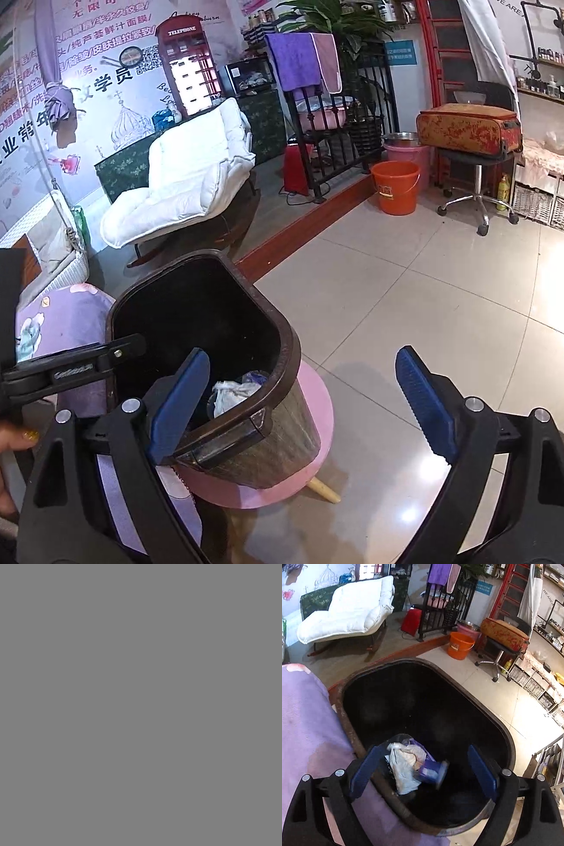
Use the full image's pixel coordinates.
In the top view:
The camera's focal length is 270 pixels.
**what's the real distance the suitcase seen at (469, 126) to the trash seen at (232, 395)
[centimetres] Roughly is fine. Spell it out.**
One hundred thirty-three centimetres.

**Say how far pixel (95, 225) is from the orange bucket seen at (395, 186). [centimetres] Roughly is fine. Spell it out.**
Two hundred fifty-eight centimetres.

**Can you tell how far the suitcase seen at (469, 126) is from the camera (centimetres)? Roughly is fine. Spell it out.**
Eighty-one centimetres.

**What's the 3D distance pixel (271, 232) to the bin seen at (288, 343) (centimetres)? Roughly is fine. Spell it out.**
One hundred seventeen centimetres.

